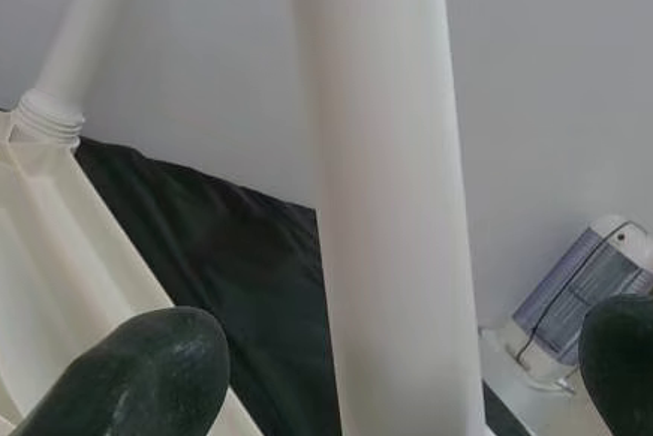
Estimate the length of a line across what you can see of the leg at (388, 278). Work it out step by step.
Physical size ~ 3.3 cm
Opposite edges: (325, 285), (471, 271)
Size in pixels = sqrt((471 - 325)**2 + (285 - 271)**2) = 147 px
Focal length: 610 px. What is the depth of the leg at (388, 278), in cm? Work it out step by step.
Depth = focal length * physical size / size in pixels = 610 * 3.3 / 147 = 13.7 cm
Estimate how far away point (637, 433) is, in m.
0.089
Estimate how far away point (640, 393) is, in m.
0.088
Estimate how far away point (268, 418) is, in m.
0.415
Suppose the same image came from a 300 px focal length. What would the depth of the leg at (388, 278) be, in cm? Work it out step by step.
Depth = focal length * physical size / size in pixels = 300 * 3.3 / 147 = 6.7 cm
